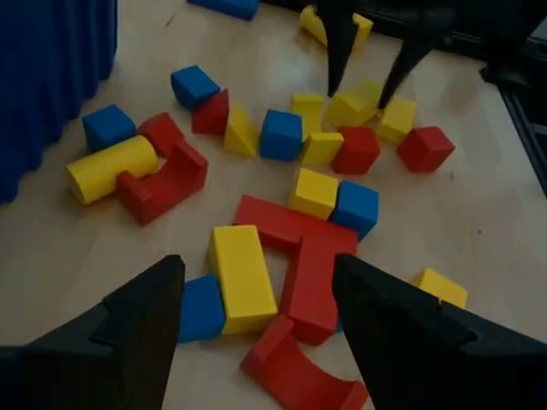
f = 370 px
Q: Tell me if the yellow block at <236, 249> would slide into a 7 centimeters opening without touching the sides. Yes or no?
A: Yes.
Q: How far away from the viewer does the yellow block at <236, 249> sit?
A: 23.2 centimeters.
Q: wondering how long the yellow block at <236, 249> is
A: 6.5 centimeters.
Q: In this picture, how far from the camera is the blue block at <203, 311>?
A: 21.4 centimeters.
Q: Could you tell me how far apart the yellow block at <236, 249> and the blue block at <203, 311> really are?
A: 4.3 centimeters.
